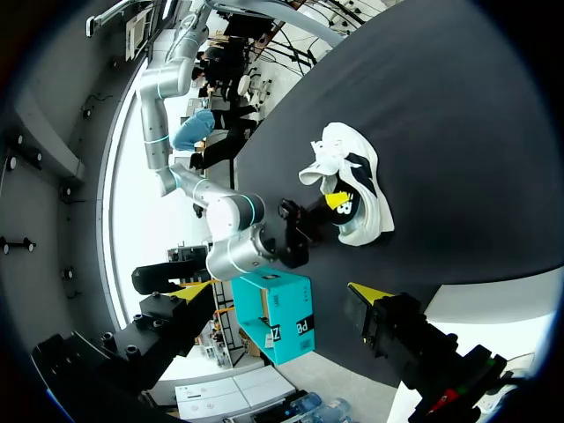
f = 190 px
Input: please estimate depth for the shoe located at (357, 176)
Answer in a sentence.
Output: The shoe located at (357, 176) has a depth from the camera of 30.9 cm.
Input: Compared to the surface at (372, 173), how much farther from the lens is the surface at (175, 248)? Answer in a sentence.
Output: Along the optical axis, the surface at (175, 248) is offset behind the surface at (372, 173) by 212.7 cm.
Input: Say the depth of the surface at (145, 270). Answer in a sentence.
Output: From where the picture was taken, the surface at (145, 270) is about 172.9 cm away.
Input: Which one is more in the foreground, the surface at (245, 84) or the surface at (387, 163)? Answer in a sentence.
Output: Comparing how far the surface at (245, 84) and the surface at (387, 163) are from the camera, the nearer is the surface at (387, 163).
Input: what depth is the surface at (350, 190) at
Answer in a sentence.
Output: The estimated depth of the surface at (350, 190) from the camera is 31.7 cm.
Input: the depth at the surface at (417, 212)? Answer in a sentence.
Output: From the viewpoint of this photo, the surface at (417, 212) is 28.0 cm away.
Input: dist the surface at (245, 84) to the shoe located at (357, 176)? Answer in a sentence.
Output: The distance from the surface at (245, 84) to the shoe located at (357, 176) is 261.5 cm.
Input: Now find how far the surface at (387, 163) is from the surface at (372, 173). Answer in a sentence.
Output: The vector from the surface at (372, 173) to the surface at (387, 163) has a length of 4.2 cm.
